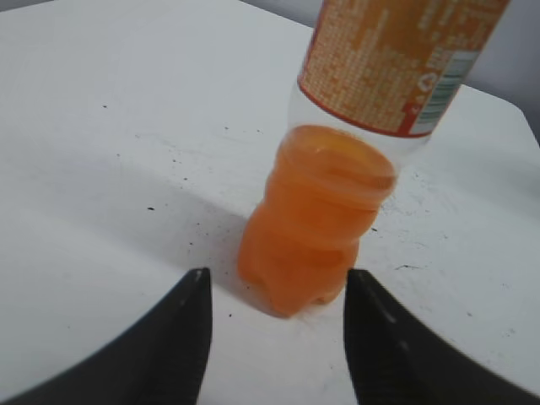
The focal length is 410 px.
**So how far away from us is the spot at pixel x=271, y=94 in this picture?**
42 cm.

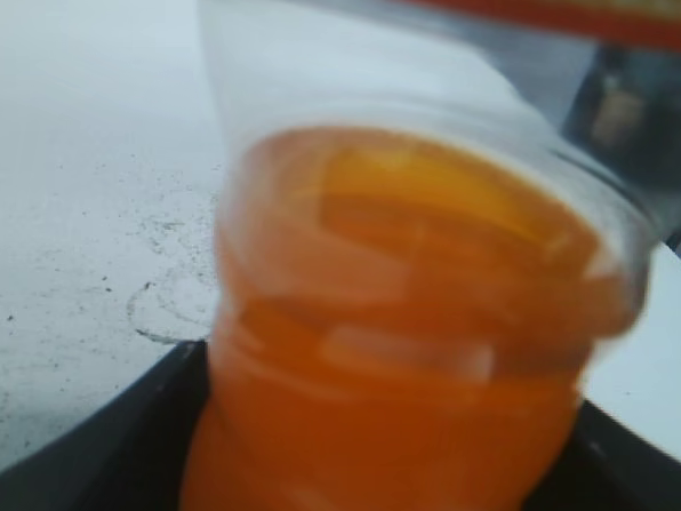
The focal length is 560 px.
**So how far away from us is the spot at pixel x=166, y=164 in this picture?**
24 cm.

